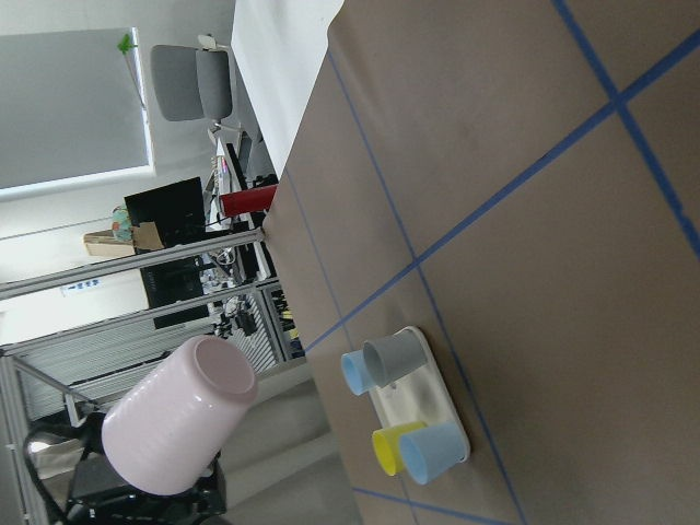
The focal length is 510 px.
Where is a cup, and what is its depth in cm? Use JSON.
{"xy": [431, 448], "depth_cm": 73.3}
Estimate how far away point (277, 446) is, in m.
1.940
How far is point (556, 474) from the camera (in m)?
0.593
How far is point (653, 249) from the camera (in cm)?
41.3
